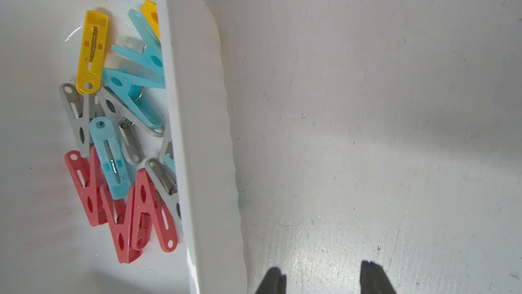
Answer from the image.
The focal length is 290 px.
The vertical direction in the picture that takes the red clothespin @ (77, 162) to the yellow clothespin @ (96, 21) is up.
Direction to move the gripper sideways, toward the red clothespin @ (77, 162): left.
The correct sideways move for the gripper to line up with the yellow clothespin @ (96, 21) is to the left.
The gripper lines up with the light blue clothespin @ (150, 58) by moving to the left.
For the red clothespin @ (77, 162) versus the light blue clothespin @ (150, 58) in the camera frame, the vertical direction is down.
